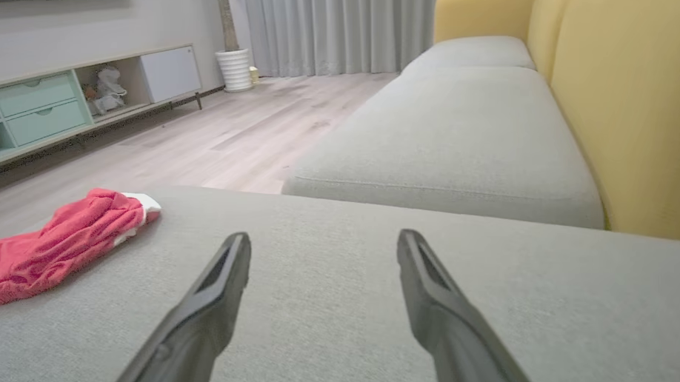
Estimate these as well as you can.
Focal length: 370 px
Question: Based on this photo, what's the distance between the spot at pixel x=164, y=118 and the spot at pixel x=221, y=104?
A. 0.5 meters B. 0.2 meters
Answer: A

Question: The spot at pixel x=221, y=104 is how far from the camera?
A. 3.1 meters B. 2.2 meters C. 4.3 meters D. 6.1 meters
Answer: A

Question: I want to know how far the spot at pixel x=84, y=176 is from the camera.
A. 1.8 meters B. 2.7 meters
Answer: A

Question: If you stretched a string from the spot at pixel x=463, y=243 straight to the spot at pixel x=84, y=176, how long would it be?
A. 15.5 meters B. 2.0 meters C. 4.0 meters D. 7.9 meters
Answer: B

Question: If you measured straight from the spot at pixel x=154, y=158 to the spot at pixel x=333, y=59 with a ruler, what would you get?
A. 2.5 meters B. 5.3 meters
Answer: A

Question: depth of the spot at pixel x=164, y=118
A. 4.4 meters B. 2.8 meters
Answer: B

